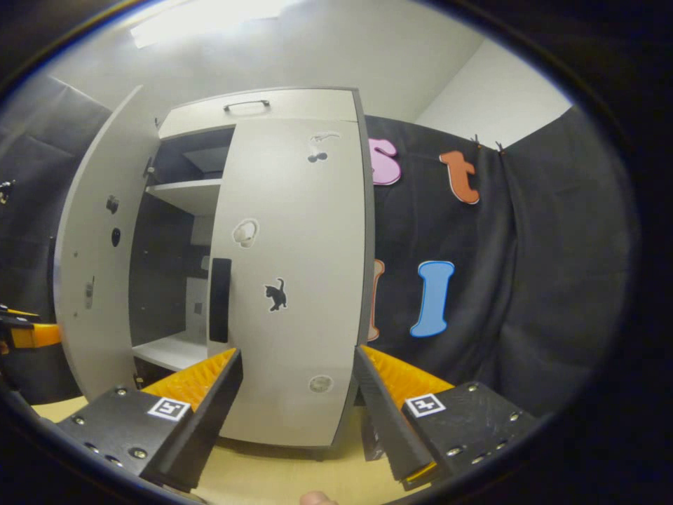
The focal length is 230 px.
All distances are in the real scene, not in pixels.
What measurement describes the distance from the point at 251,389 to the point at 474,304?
34.29 inches

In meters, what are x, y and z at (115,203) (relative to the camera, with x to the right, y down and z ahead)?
(-0.388, -0.108, 0.243)

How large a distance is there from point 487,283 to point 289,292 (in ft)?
2.754

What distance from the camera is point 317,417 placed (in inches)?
13.26

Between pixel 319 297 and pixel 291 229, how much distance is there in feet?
0.450

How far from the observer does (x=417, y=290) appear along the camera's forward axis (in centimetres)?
78.7

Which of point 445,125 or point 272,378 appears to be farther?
point 445,125

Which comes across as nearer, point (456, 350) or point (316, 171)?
point (316, 171)

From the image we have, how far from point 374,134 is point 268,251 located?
29.19 inches

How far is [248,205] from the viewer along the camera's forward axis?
366 millimetres

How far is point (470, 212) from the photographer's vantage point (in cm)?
78.8

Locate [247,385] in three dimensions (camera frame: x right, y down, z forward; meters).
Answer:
(-0.152, 0.283, 0.324)

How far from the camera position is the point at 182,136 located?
0.377 meters

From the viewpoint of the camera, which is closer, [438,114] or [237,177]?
[237,177]

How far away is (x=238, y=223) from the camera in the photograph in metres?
0.358

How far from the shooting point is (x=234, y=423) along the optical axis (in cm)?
30.5

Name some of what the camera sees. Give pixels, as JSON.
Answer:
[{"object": "lit panel", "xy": [203, 21]}]

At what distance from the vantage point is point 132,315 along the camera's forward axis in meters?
0.327
